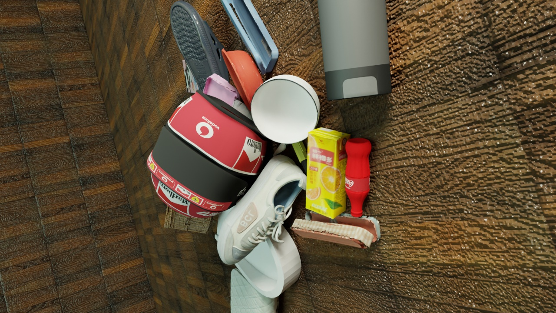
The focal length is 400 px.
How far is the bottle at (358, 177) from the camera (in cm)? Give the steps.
Endpoints: (358, 138), (358, 217)
Actual size ~ 11.7 cm
Size in pixels = 217 - 138 = 79 px
Distance = focal length * actual size / size in pixels = 400 * 11.7 / 79 = 59.2 cm
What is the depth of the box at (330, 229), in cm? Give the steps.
Endpoints: (291, 225), (380, 236)
Actual size ~ 14.9 cm
Size in pixels = sqrt((380 - 291)**2 + (236 - 225)**2) = 90 px
Distance = focal length * actual size / size in pixels = 400 * 14.9 / 90 = 66.2 cm
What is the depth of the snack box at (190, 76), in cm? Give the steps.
Endpoints: (182, 60), (195, 91)
Actual size ~ 8.8 cm
Size in pixels = sqrt((195 - 182)**2 + (91 - 60)**2) = 34 px
Distance = focal length * actual size / size in pixels = 400 * 8.8 / 34 = 103.5 cm
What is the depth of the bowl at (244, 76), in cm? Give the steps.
Endpoints: (222, 49), (251, 110)
Actual size ~ 13.2 cm
Size in pixels = sqrt((251 - 222)**2 + (110 - 49)**2) = 68 px
Distance = focal length * actual size / size in pixels = 400 * 13.2 / 68 = 77.6 cm
